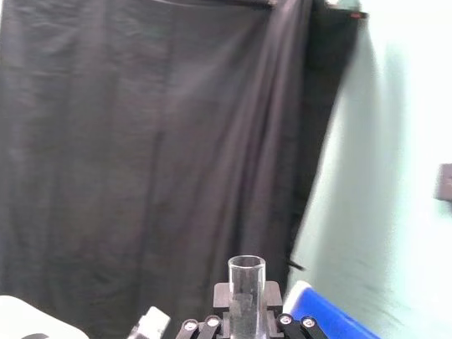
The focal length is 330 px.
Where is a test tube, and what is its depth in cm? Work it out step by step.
Location: (246, 274)
Opposite edges: (229, 308), (266, 307)
Size in the image = sqrt((266 - 229)^2 + (308 - 307)^2) = 37 px
True size: about 1.7 cm
Distance = focal length * true size / size in the image = 330 * 1.7 / 37 = 15.2 cm
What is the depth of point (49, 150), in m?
1.272
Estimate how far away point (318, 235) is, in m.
1.336
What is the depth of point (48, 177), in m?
1.269
